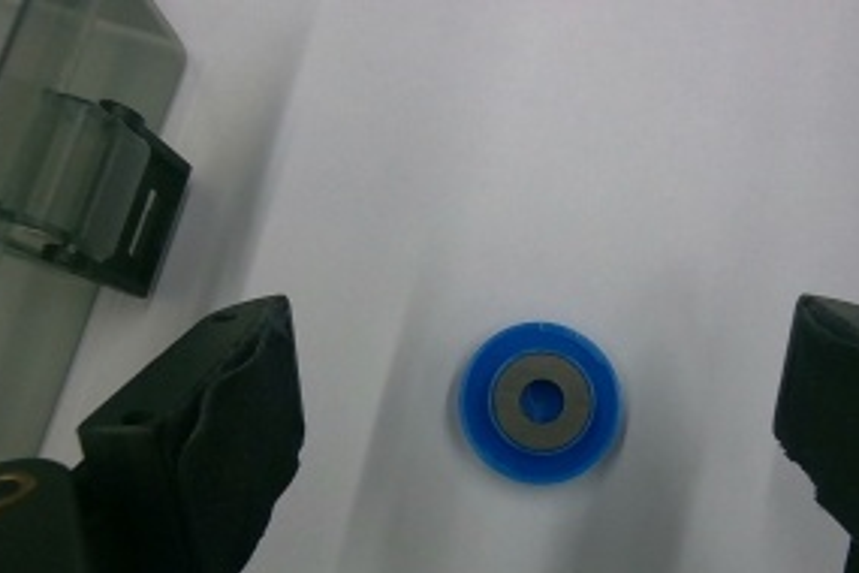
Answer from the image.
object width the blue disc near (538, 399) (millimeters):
29
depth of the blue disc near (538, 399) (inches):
4.7
